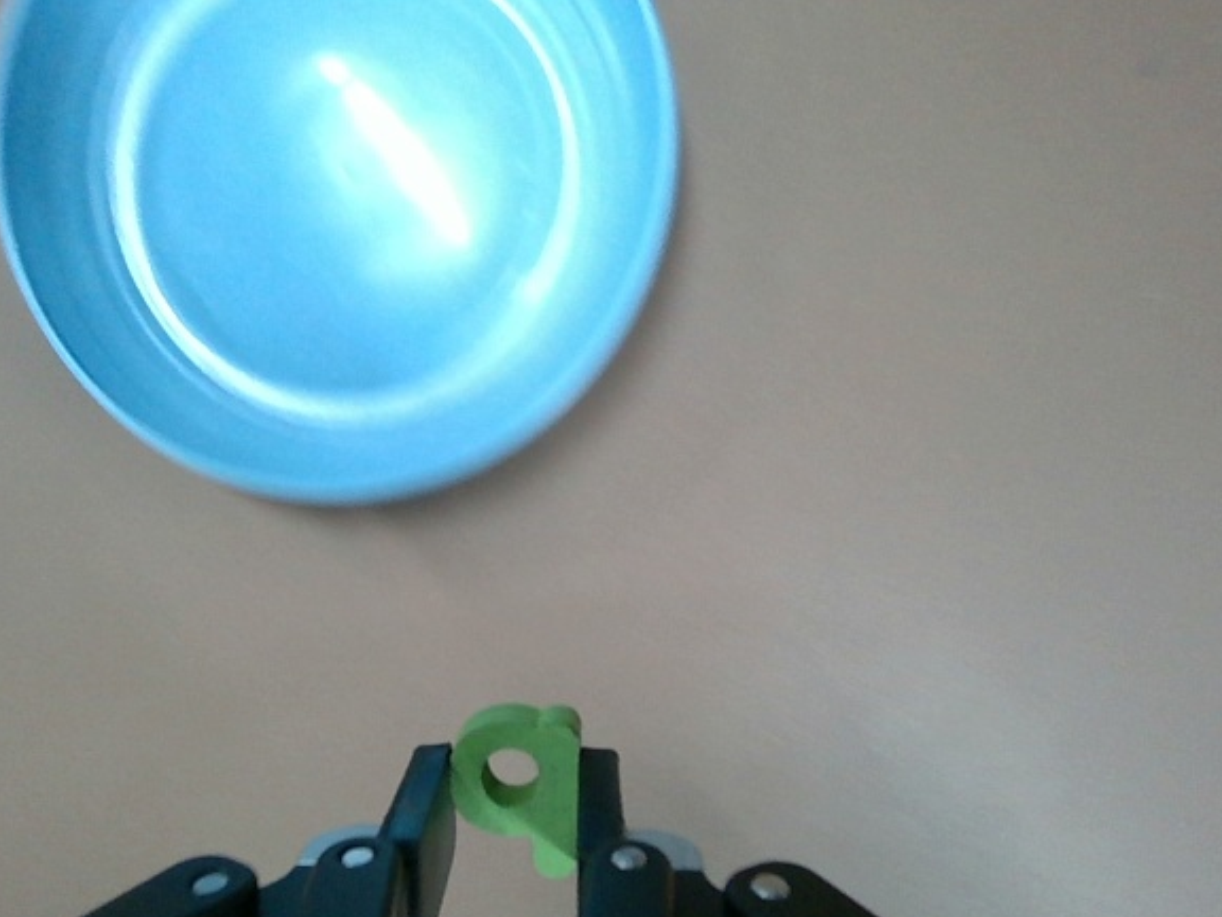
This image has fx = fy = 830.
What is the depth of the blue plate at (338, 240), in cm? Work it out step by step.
Actual size ≈ 19.1 cm
Edges: (7, 250), (660, 250)
Size in pixels = 660 - 7 = 653 px
Distance = focal length * actual size / size in pixels = 830 * 19.1 / 653 = 24.3 cm
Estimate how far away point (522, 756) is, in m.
0.216
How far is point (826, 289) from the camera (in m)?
0.254
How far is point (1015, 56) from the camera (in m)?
0.245
